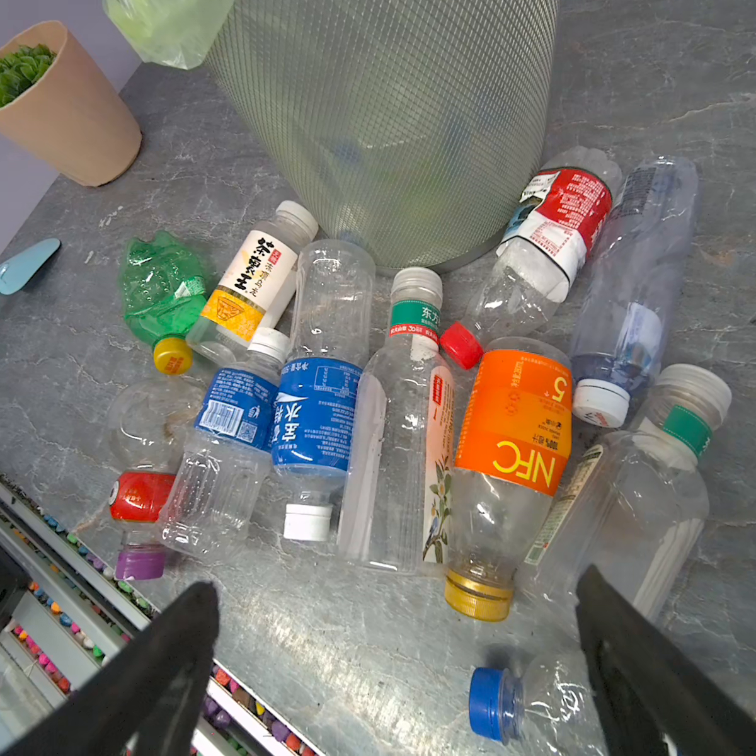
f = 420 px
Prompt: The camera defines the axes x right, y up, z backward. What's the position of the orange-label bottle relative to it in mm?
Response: (70, -45, -253)

